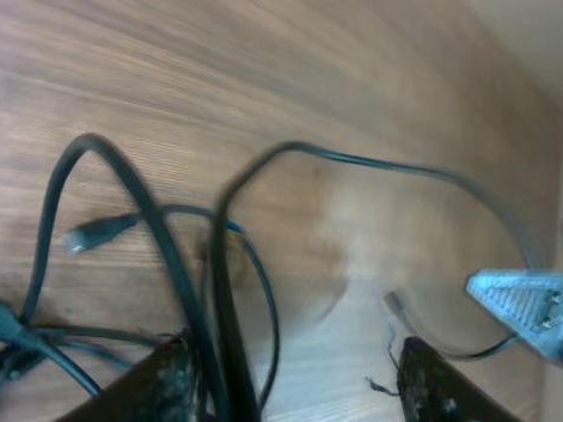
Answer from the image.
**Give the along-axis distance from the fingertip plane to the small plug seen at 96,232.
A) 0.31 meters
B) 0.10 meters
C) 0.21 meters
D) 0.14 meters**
D)

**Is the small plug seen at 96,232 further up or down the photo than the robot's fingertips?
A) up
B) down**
A)

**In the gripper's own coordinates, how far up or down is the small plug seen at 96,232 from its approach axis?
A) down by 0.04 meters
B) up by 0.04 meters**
A)

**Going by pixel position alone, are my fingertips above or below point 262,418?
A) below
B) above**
B)

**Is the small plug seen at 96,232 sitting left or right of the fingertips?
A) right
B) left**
B)

